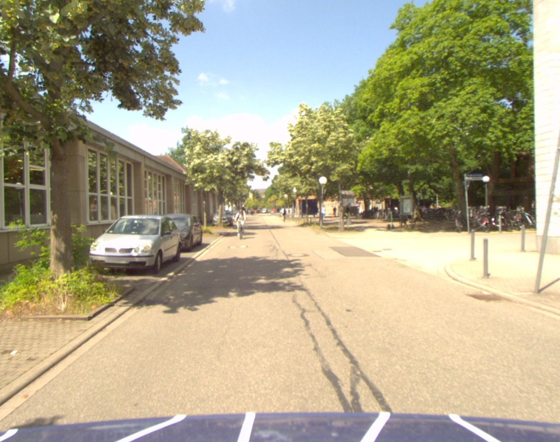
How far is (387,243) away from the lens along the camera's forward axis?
1806 centimetres

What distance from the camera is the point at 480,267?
34.4 feet

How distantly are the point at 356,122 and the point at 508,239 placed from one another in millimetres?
26281

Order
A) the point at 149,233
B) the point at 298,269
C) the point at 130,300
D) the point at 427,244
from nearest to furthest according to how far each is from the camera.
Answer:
the point at 130,300, the point at 298,269, the point at 149,233, the point at 427,244

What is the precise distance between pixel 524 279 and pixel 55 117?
9.76 m

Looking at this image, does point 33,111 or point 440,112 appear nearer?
point 33,111

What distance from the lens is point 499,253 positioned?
13575mm

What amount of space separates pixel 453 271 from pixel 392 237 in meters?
10.4

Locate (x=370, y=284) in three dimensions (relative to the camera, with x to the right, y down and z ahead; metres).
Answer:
(1.93, 1.38, 8.87)

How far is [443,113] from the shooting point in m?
19.1

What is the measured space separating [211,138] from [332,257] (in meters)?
22.1

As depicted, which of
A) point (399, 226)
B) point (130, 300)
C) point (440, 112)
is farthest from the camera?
point (399, 226)

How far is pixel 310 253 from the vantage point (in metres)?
14.9

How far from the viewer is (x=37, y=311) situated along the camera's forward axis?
5.88 meters

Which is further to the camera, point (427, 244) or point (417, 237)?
point (417, 237)

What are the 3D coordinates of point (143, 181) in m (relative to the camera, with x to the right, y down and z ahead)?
(-7.49, -2.19, 21.13)

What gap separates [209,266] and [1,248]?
222 inches

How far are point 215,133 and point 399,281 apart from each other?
85.0 ft

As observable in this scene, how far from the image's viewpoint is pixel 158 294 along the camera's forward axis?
8.32 meters

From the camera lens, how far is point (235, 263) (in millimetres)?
12750

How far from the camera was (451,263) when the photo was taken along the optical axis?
11.5 meters

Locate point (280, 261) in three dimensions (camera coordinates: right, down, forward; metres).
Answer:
(-0.03, 1.27, 12.53)

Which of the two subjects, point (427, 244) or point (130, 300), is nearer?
point (130, 300)
